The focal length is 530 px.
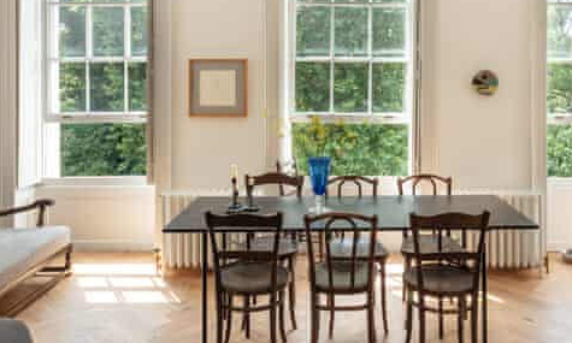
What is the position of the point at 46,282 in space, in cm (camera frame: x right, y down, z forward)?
(-189, 85, 450)

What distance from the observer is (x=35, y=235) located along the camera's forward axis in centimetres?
430

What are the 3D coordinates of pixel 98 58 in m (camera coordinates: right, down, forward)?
(-1.78, -1.09, 5.12)

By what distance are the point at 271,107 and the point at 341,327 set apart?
195cm

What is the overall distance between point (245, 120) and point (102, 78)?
1524mm

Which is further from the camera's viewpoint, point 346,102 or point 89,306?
point 346,102

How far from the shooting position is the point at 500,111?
4.47 metres

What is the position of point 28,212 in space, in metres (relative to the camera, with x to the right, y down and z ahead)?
(-2.32, 0.35, 5.08)

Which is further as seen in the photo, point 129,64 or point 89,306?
point 129,64

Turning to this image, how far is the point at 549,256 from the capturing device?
16.0ft

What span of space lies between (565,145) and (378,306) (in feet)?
8.74

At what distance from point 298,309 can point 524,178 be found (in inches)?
88.9

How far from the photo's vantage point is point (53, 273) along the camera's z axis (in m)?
4.68

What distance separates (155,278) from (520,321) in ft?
9.15

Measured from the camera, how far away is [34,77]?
5050 mm

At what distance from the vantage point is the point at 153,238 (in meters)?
5.21

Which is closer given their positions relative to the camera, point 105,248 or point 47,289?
point 47,289

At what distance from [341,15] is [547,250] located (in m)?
2.81

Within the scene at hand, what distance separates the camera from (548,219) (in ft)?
16.5

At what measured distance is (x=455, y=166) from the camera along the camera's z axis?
14.9 ft

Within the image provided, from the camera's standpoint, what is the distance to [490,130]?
4.50 metres
